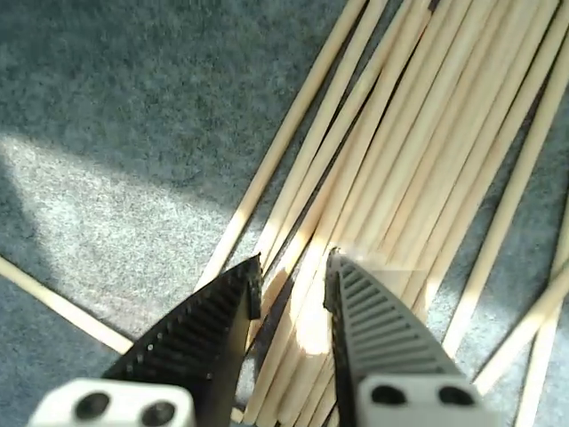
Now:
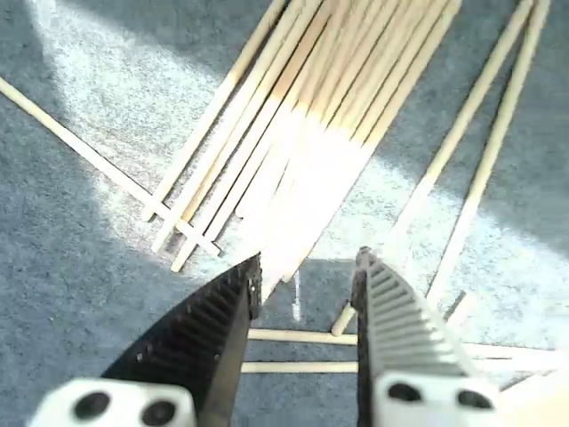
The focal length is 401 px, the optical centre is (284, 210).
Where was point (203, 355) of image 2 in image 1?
on the gripper
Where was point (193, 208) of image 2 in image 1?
hidden
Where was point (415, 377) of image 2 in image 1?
on the gripper
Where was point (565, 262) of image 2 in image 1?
out of view
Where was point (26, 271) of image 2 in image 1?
hidden
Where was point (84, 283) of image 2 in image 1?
hidden
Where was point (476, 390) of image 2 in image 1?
on the gripper
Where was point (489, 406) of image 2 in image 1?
on the gripper
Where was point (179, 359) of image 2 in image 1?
on the gripper
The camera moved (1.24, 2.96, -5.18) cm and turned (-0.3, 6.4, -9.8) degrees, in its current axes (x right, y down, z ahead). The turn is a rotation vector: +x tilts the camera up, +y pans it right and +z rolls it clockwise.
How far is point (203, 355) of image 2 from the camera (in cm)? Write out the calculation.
Match in image 1: it moves with the camera, so can't triangulate
Depth ≈ 9.1 cm
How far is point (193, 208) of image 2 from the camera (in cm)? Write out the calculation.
Match in image 1: hidden, so can't triangulate
Depth ≈ 23.4 cm
